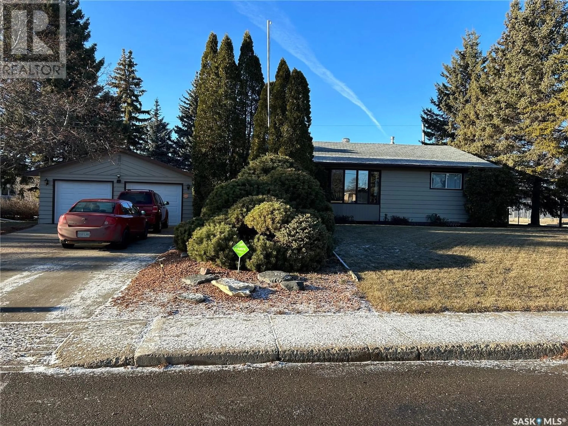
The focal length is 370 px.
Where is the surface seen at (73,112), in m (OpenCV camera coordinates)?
(-6.93, -3.32, 12.32)

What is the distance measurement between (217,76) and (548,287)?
501 inches

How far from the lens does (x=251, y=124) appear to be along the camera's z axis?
15828 millimetres

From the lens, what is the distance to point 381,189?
17562 millimetres

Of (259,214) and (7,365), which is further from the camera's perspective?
(259,214)

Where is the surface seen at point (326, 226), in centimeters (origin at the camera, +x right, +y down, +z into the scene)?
(107, 34, 928)

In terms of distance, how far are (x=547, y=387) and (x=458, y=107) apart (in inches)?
1450

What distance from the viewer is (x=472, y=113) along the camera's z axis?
104 ft

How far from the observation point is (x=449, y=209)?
1772 centimetres

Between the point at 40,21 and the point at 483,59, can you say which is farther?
the point at 483,59

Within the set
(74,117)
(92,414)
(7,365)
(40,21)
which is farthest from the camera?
(40,21)

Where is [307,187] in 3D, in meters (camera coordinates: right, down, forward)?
(0.61, -0.67, 9.71)

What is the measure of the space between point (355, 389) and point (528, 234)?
12362 mm

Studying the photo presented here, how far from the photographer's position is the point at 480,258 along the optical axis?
8656mm

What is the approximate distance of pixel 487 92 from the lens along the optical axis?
30.8 meters

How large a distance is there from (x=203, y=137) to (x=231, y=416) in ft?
41.6

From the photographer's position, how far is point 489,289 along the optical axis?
6547 mm

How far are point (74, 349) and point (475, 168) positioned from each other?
17.6m

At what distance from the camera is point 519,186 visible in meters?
23.8

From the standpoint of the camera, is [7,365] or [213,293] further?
[213,293]

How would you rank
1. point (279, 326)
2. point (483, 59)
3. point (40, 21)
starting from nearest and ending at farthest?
point (279, 326), point (40, 21), point (483, 59)

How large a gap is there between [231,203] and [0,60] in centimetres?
800

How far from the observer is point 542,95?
23.0 metres
